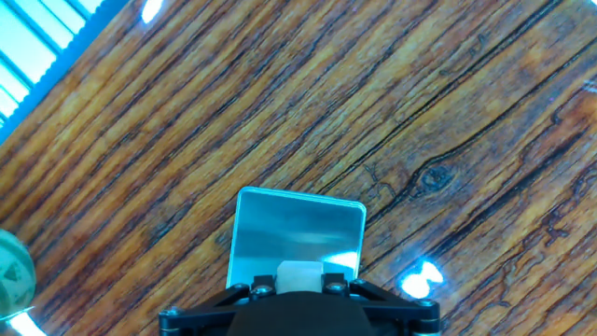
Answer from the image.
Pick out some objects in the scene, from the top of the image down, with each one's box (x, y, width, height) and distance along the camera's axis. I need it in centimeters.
silver square plate: [227, 187, 139, 100]; 34.1 cm
green round container: [0, 230, 36, 87]; 35.5 cm

